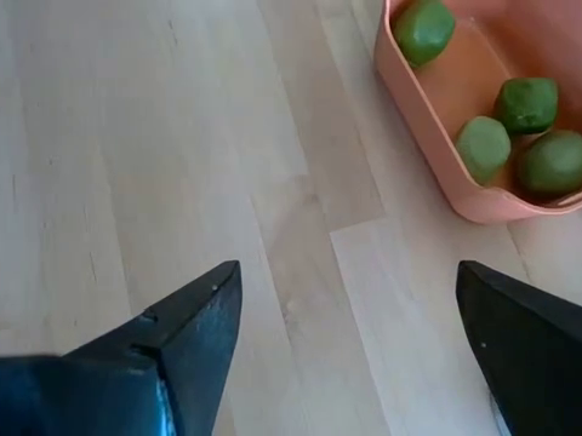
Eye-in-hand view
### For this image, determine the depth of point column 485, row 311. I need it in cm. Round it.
9 centimeters.

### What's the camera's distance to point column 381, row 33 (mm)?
282 millimeters.

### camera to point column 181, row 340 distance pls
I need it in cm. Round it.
The camera is 7 centimeters from point column 181, row 340.

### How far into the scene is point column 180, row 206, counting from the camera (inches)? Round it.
11 inches or so.

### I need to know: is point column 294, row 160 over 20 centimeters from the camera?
Yep

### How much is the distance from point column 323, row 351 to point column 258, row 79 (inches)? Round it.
Roughly 8 inches.

